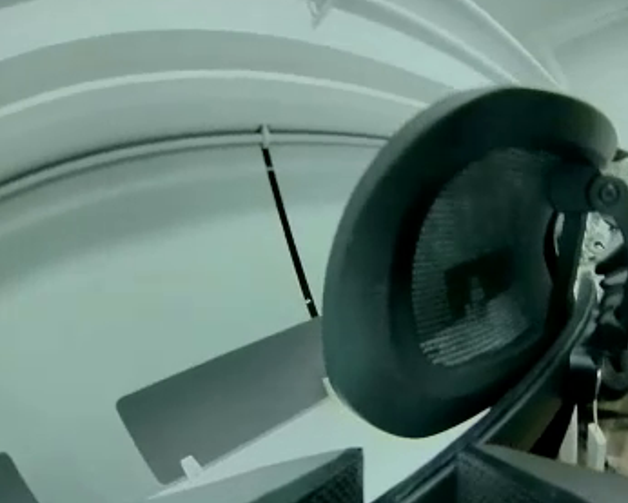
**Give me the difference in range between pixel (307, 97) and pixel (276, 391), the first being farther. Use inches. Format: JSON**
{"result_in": 16.5}

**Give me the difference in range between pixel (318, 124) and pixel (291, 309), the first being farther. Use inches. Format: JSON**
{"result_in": 6.9}

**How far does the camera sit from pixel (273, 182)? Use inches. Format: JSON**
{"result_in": 46.4}

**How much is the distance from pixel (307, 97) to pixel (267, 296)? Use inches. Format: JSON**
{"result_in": 31.4}

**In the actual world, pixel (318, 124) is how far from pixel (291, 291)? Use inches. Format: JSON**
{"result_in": 29.4}

